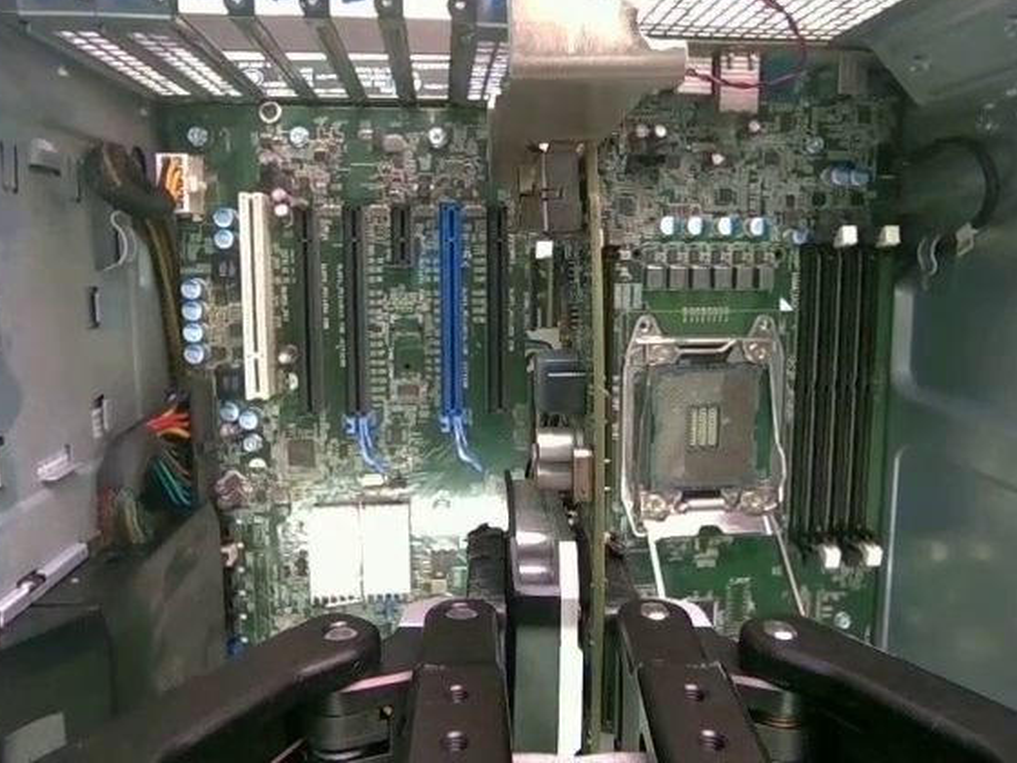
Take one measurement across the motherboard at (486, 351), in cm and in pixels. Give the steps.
Physical size ≈ 31.4 cm
Opposite edges: (186, 354), (885, 348)
Size in pixels = √((885 − 186)² + (354 − 348)²) = 699 px
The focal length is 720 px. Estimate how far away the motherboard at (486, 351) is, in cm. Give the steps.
Distance = focal length × physical size / size in pixels = 720 × 31.4 / 699 = 32.3 cm
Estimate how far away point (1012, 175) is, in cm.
26.1
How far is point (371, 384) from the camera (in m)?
0.314
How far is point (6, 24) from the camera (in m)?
0.195
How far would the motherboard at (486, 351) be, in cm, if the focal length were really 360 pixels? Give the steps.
Distance = focal length × physical size / size in pixels = 360 × 31.4 / 699 = 16.2 cm
